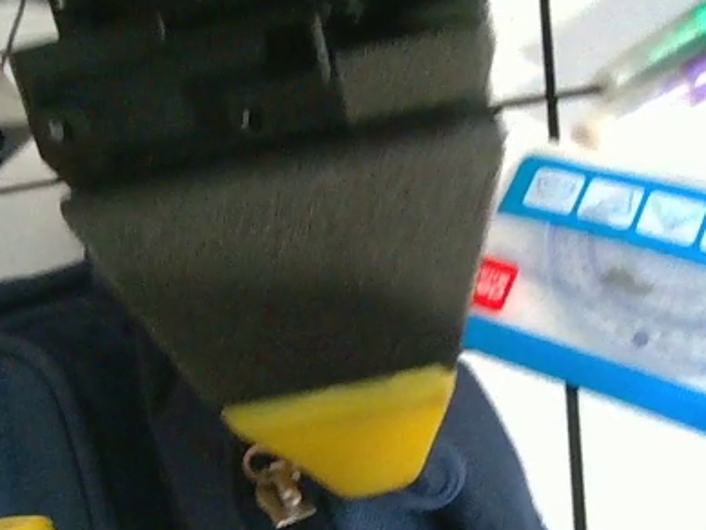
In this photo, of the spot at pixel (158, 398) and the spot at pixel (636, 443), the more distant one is the spot at pixel (636, 443).
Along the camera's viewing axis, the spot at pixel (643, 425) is 21.2 cm out.
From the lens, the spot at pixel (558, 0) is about 29.9 cm away.
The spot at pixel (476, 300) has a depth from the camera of 24.7 cm.
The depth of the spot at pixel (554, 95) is 27.8 cm.
